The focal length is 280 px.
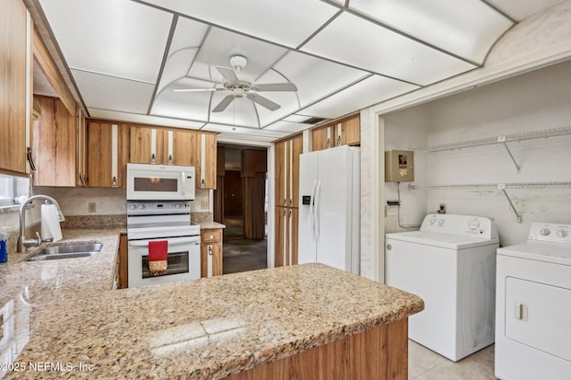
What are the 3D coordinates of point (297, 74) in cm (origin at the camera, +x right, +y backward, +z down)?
(11, -239, -99)

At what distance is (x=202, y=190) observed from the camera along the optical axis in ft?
13.8

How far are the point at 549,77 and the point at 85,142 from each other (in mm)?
4592

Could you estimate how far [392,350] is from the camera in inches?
38.2

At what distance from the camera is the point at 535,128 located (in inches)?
96.0

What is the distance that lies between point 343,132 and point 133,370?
9.82ft

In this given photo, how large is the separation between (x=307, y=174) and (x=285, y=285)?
2375 millimetres

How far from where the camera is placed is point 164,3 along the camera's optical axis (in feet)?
4.20

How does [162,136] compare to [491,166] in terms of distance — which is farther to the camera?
[162,136]

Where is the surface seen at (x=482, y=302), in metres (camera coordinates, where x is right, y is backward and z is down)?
(1.67, -2.39, 0.95)

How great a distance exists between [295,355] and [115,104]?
2.83 metres

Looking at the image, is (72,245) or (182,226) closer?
(72,245)

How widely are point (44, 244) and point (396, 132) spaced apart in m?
3.35

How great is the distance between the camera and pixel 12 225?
2.05m

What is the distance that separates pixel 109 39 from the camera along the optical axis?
1.56 metres

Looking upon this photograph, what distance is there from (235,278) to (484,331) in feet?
8.14

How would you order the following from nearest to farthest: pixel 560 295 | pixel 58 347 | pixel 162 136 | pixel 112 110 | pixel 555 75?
pixel 58 347 → pixel 560 295 → pixel 555 75 → pixel 112 110 → pixel 162 136

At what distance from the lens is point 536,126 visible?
243cm

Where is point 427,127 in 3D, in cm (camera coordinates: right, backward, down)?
(166, -326, -73)

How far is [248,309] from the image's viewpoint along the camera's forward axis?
2.85 ft

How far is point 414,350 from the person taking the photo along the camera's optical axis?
2.46m

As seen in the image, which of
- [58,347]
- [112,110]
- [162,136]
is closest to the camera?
[58,347]

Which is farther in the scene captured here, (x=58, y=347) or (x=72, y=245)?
(x=72, y=245)
